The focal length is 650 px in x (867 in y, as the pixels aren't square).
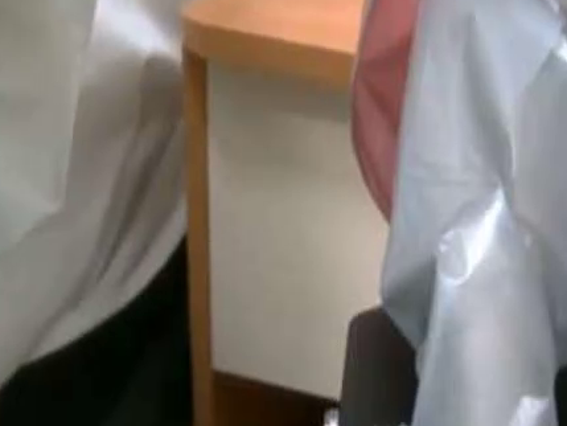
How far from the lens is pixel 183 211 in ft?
1.634

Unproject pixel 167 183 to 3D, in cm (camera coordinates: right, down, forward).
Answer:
(-8.0, -1.5, 48.7)

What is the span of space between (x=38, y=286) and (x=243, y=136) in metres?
0.117

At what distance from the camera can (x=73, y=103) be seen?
0.224 metres

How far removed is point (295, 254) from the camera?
1.183 ft

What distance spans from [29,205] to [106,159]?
0.174 m

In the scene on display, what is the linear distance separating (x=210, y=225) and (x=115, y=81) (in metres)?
0.087

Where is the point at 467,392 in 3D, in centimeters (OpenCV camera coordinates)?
(2.8, 2.0, 9.4)

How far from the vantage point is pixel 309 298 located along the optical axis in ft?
1.203

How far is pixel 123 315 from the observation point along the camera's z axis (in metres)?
0.500

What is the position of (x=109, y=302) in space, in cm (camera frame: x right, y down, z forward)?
(-10.2, 4.1, 40.8)

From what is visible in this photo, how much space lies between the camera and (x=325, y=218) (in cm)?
34.8

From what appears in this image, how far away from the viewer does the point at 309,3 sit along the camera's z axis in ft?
1.199

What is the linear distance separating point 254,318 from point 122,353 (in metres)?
0.172

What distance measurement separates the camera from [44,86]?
219mm

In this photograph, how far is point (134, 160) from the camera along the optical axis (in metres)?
0.432

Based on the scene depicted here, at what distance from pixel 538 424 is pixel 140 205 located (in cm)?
38.5

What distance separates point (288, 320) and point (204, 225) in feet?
0.203
